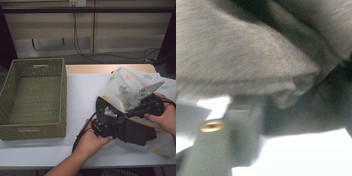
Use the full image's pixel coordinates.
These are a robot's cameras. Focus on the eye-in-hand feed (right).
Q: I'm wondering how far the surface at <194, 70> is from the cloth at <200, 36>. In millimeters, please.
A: 13 mm
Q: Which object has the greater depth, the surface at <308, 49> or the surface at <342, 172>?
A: the surface at <342, 172>
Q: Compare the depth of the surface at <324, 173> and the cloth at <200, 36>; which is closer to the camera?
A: the cloth at <200, 36>
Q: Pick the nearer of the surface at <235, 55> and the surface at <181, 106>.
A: the surface at <235, 55>
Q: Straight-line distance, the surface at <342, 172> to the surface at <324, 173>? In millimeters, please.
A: 12 mm
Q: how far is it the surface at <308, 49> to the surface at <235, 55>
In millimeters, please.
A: 31 mm
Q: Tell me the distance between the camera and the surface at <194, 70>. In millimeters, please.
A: 79 mm
